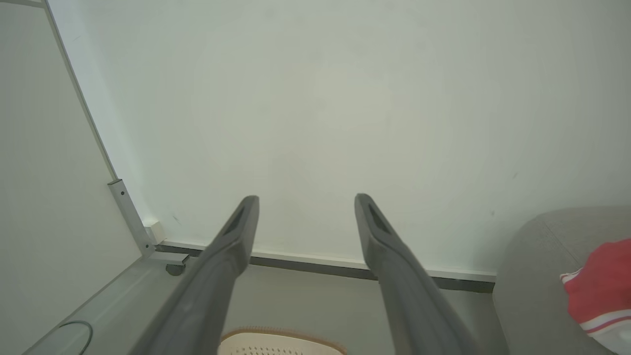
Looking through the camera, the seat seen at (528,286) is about 36.7 centimetres away.
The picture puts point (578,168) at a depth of 46.0 centimetres.
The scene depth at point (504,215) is 53.9 centimetres.
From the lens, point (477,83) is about 45.8 centimetres away.
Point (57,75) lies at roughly 60.7 centimetres from the camera.
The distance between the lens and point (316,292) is 69.2 centimetres.
